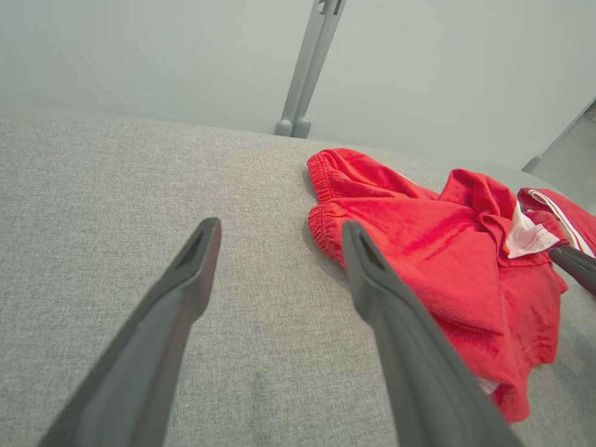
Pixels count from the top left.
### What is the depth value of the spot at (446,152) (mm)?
929 millimeters

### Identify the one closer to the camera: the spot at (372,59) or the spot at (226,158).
the spot at (226,158)

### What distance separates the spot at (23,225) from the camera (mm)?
182 millimeters

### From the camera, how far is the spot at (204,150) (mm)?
306 millimeters

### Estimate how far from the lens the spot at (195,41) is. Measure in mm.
512 millimeters

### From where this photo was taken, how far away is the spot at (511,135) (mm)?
956 millimeters

